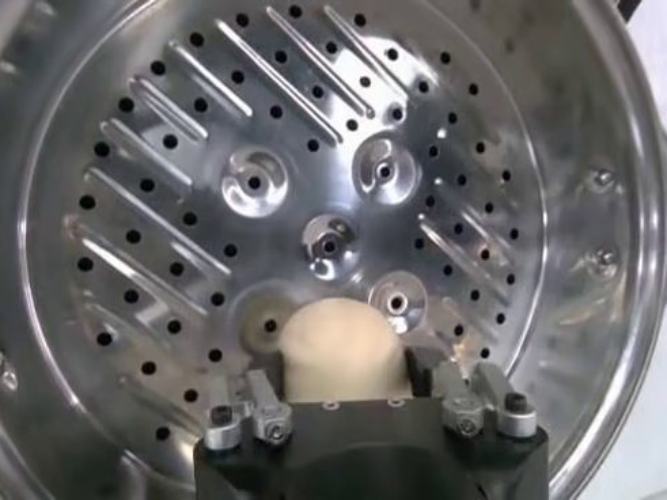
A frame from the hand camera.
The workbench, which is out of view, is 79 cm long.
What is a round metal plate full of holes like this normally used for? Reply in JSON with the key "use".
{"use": "steaming or draining food"}
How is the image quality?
Slightly soft, with bright reflections
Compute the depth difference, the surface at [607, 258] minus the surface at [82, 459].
5.7 centimeters
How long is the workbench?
79 cm
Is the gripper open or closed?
The gripper's jaws are open, spread to either side of the pale, rounded object.
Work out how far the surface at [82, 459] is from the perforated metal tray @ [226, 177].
13.9 centimeters
